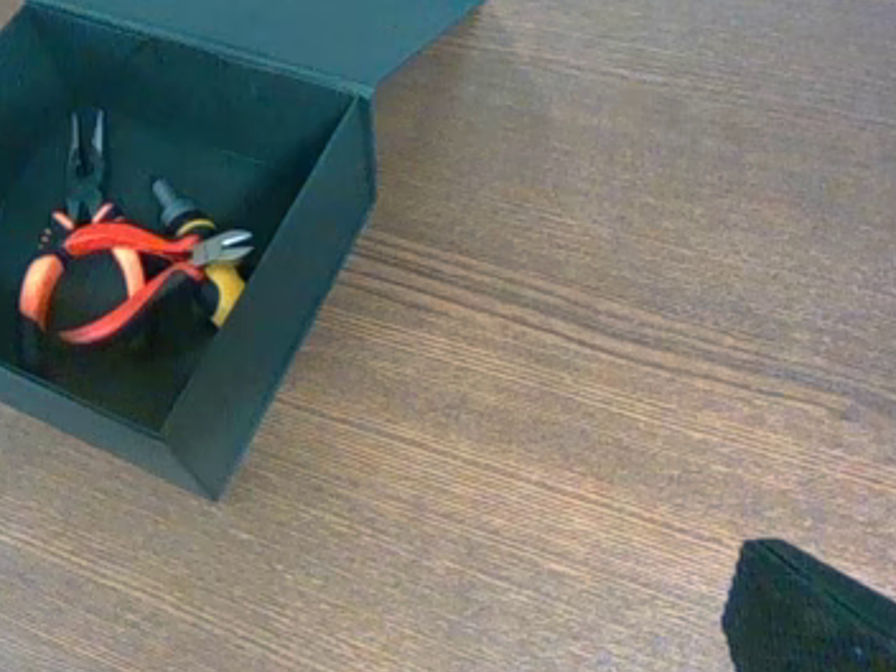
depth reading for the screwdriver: 42 centimeters.
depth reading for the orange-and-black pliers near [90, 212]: 45 centimeters.
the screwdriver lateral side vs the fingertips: Left.
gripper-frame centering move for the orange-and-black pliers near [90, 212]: Left by 13 centimeters; down by 8 centimeters.
